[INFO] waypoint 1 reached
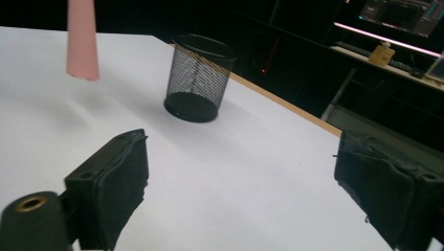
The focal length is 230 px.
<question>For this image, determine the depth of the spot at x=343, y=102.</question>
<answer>157.2 centimeters.</answer>
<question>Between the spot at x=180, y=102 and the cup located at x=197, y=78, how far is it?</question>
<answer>4.2 centimeters.</answer>
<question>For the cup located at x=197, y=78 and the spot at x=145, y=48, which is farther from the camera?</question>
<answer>The spot at x=145, y=48.</answer>
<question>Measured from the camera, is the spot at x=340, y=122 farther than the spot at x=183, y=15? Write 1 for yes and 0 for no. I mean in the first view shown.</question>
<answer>1</answer>
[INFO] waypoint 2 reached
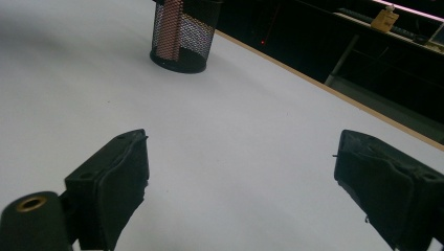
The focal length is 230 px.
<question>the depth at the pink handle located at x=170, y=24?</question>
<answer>27.7 centimeters.</answer>
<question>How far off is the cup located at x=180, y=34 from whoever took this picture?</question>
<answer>28.2 centimeters.</answer>
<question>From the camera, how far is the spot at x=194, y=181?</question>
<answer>17.3 centimeters.</answer>
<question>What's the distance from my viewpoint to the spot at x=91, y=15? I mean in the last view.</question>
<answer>38.3 centimeters.</answer>
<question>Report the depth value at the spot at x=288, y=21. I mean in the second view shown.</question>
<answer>163.8 centimeters.</answer>
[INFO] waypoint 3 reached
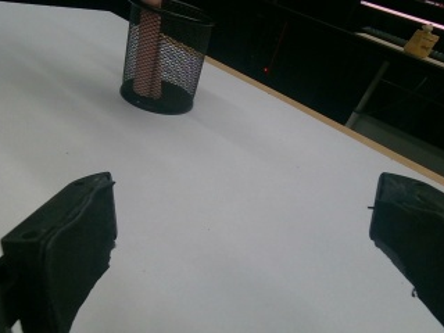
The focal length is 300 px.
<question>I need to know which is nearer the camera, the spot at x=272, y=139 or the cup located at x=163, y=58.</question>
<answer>The cup located at x=163, y=58.</answer>
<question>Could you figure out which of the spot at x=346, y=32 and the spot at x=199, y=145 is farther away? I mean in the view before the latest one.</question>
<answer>The spot at x=346, y=32.</answer>
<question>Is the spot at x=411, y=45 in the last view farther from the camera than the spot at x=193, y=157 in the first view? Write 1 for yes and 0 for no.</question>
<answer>1</answer>
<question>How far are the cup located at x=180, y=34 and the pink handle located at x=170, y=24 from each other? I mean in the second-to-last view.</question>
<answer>1.5 centimeters.</answer>
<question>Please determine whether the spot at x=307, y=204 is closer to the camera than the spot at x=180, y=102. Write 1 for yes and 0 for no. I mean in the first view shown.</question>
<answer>1</answer>
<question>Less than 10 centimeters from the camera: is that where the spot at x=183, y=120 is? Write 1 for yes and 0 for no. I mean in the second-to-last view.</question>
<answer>0</answer>
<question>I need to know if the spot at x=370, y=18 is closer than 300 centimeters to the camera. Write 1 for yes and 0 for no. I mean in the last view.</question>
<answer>1</answer>
